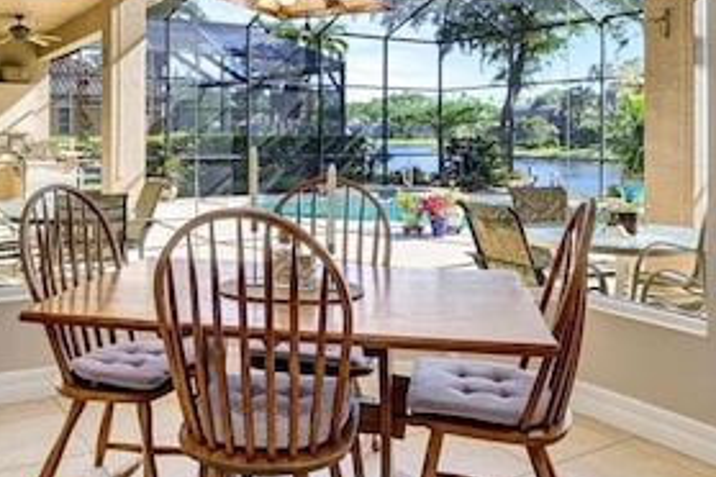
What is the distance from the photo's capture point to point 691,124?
3.13 metres

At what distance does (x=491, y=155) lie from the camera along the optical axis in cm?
402

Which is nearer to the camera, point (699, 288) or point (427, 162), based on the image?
point (699, 288)

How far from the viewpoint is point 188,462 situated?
2.86 metres

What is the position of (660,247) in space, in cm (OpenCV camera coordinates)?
(126, 1, 332)

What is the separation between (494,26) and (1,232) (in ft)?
9.12

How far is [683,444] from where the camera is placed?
316cm

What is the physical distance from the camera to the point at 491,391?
2336mm

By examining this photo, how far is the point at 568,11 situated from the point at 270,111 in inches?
63.8

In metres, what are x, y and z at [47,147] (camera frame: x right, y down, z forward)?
(-1.76, -0.51, 3.91)

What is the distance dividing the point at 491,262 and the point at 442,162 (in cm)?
69

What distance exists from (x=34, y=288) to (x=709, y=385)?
8.25ft

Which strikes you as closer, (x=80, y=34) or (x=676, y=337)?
(x=676, y=337)

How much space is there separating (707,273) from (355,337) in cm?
178

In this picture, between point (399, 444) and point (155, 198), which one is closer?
point (399, 444)

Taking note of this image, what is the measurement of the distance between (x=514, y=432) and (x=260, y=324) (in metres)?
0.73

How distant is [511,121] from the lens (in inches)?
154

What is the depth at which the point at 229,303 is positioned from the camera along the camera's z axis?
2269 mm

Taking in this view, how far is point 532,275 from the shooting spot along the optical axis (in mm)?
3655

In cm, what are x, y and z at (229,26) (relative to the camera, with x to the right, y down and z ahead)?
(-71, -116, 382)

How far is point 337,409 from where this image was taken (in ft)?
6.32
